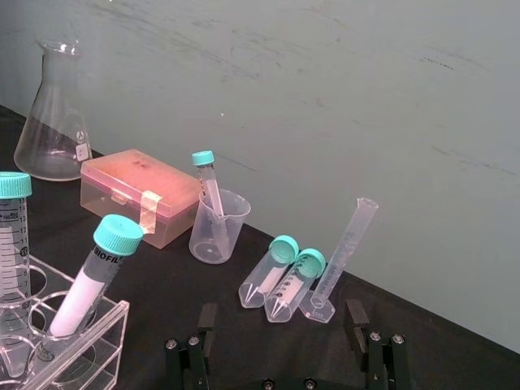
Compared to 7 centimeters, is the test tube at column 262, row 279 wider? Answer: No.
